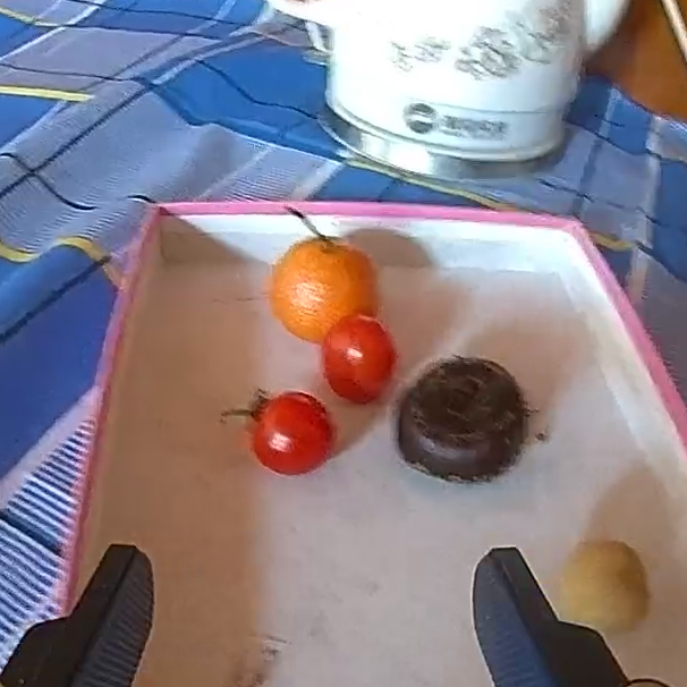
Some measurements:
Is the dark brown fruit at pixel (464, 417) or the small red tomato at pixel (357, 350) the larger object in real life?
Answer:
dark brown fruit
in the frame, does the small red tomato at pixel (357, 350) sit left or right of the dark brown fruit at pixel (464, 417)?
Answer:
left
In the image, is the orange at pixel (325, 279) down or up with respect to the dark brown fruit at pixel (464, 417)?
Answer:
up
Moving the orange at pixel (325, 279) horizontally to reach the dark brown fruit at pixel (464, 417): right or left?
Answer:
right
